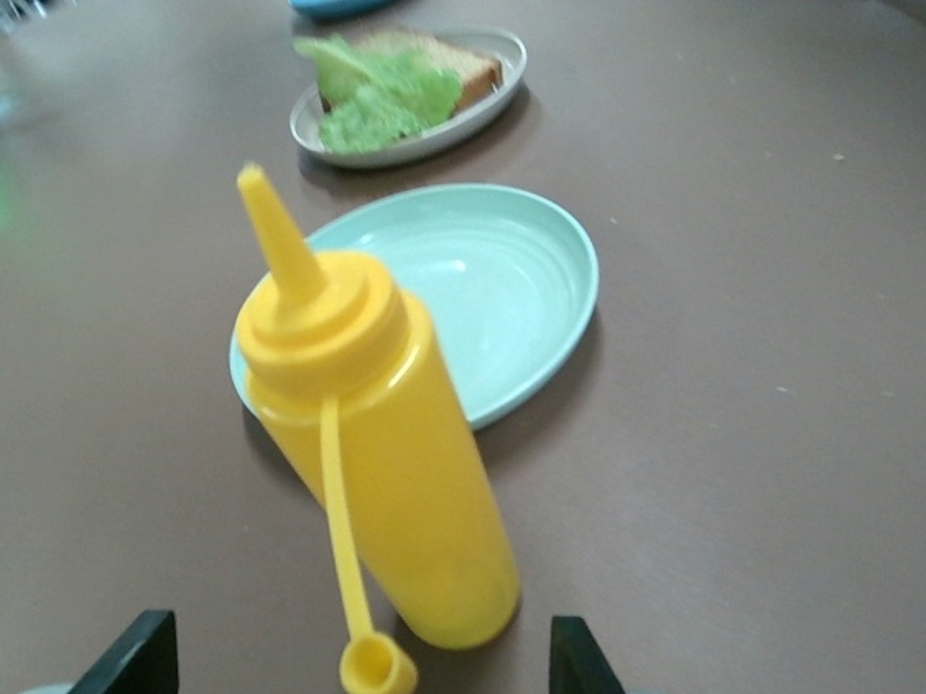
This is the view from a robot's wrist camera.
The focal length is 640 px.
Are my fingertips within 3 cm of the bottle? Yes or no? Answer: no
